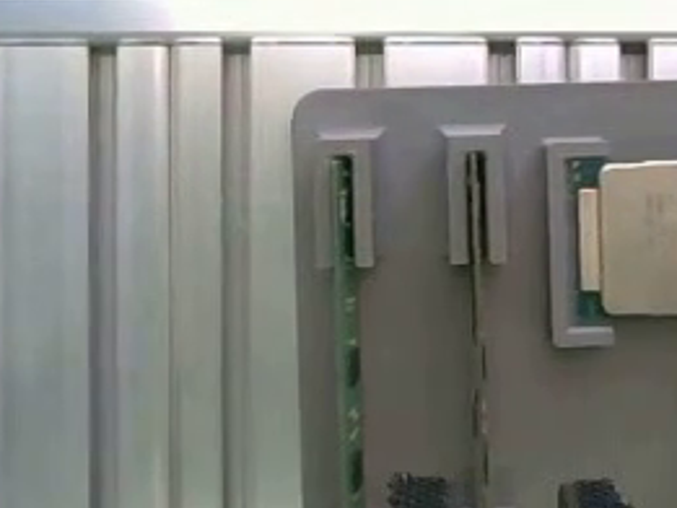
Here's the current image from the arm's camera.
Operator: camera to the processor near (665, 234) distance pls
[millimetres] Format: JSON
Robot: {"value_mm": 280}
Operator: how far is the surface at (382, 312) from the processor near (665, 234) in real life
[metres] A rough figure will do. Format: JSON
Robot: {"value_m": 0.08}
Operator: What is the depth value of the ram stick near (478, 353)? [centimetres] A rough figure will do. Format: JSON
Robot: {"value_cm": 29}
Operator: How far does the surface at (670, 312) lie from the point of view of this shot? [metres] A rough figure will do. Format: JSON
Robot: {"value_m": 0.28}
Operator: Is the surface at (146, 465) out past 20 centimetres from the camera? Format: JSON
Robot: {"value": true}
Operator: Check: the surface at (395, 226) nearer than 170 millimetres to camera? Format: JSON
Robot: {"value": false}
